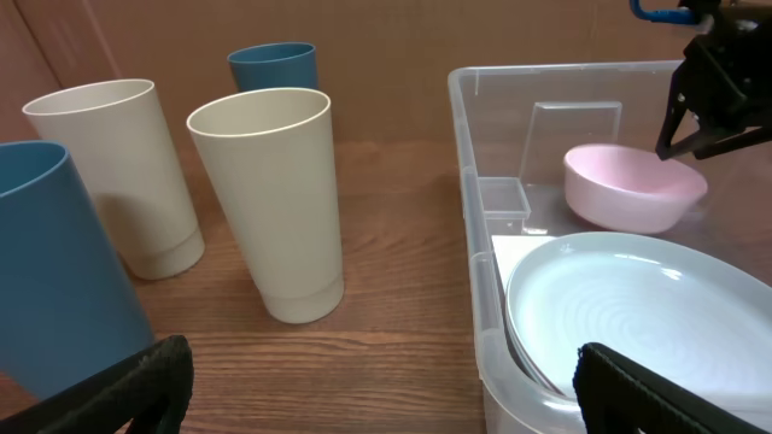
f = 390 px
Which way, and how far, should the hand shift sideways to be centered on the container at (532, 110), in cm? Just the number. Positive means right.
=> +15.7
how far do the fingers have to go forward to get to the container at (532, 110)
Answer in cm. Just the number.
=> 36.1
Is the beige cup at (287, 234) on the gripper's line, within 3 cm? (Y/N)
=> N
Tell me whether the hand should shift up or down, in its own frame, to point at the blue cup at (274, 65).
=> up
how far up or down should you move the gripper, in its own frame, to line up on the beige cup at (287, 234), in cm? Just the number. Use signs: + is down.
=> +5.1
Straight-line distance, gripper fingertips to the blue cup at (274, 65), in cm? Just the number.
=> 34.3
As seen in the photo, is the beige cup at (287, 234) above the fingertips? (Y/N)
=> Y
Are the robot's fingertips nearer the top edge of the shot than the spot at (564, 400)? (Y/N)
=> Y
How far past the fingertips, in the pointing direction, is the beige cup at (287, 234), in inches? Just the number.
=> 6.1
